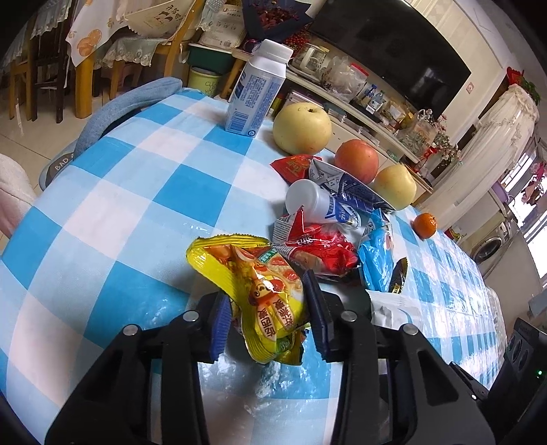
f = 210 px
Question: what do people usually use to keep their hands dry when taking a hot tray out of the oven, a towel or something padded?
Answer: something padded, like oven mitts

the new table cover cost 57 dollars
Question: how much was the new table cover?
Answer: 57 dollars

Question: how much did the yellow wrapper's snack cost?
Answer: can't tell from the photo

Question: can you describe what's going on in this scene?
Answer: a black gripper is holding a shiny yellow wrapper over a table with a blue-and-white checked cloth. fruit, bottles and colourful packets are gathered on the table, and behind it there's a cluttered shelf and a dark screen.

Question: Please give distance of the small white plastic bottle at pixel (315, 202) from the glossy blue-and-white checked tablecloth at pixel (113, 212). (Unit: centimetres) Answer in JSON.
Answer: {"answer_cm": 15.8}

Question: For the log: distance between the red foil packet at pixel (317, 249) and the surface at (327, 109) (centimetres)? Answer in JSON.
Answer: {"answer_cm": 129.1}

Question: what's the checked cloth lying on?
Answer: the table

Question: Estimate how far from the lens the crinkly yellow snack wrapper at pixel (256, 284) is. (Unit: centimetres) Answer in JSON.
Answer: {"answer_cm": 9.5}

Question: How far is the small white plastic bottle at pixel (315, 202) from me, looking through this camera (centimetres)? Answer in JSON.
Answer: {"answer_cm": 16.2}

